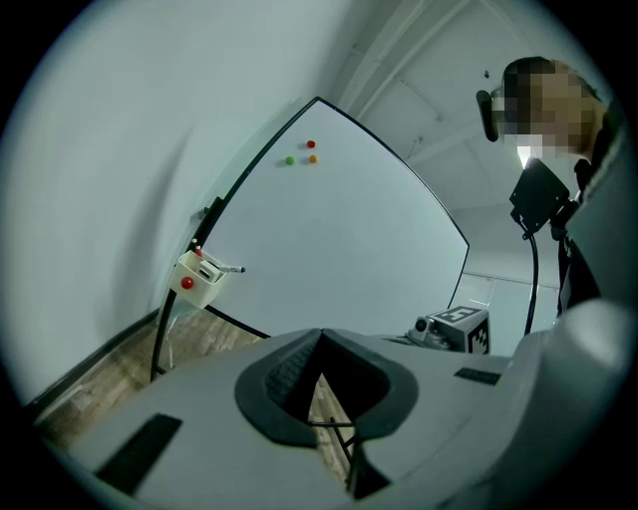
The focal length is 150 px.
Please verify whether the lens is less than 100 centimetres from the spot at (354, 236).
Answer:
yep
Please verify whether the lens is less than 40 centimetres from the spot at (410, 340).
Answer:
yep
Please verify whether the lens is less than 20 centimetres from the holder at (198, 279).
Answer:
nope
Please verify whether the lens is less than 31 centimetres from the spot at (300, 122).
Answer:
nope
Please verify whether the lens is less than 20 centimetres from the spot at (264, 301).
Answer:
nope
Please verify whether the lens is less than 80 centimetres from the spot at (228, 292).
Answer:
yep
